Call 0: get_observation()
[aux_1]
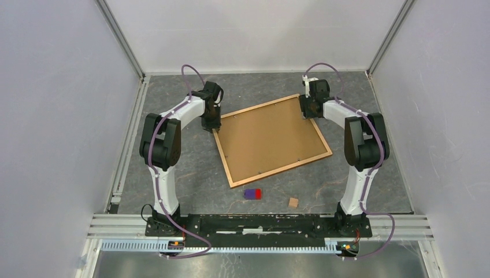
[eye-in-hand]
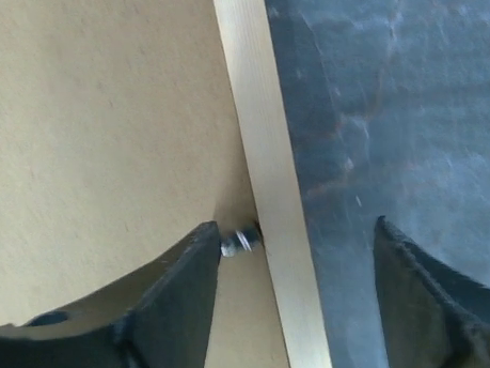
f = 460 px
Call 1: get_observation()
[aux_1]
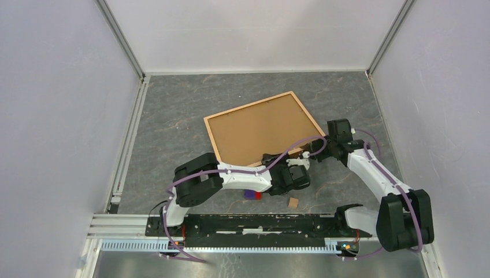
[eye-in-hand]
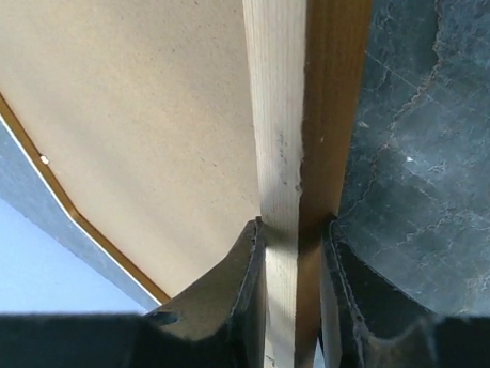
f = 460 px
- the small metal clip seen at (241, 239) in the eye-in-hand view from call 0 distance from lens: 0.165 meters
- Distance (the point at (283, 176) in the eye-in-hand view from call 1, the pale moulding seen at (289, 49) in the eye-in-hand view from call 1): 0.038 meters
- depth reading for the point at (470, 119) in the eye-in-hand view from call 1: 0.156 meters
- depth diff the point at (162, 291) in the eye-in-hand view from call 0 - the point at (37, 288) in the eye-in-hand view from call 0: -0.079 meters
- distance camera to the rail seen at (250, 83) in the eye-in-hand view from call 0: 0.151 meters
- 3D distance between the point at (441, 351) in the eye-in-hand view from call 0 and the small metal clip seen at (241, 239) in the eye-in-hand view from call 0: 0.097 meters
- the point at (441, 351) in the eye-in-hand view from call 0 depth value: 0.075 meters
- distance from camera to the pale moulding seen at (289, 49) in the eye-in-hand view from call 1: 0.097 meters
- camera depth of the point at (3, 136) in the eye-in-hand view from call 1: 0.539 meters
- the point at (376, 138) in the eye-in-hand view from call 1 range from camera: 0.192 meters
